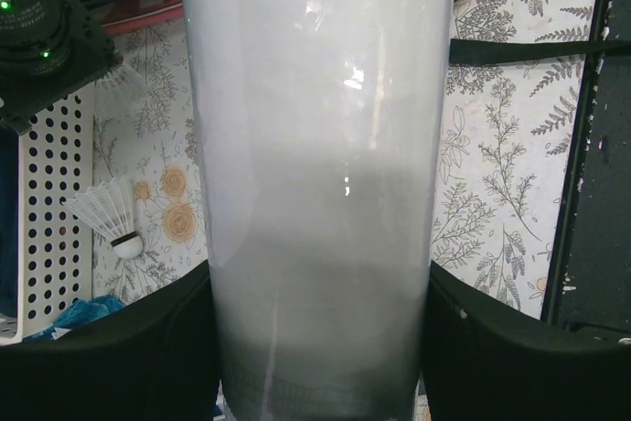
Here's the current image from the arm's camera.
If the tube were nudged slightly to the right from the camera's view, would the tube and the white shuttlecock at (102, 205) end up closer together or further apart?
further apart
If a divider is placed between the white shuttlecock and the tube, on which side of it in the image does the tube end up, right or left?
right
A time-of-flight sensor at the camera times light round trips. Which gives the shorter round trip: the tube or the white shuttlecock?
the tube
Would the white shuttlecock need a longer hook than the tube to pull it in to the camera?
yes
If you swept your eyes up from the bottom edge of the picture, which of the tube or the white shuttlecock would you come to first?
the white shuttlecock
Scanning the photo bottom row first and moving up, which gets encountered later, the tube or the white shuttlecock?
the tube
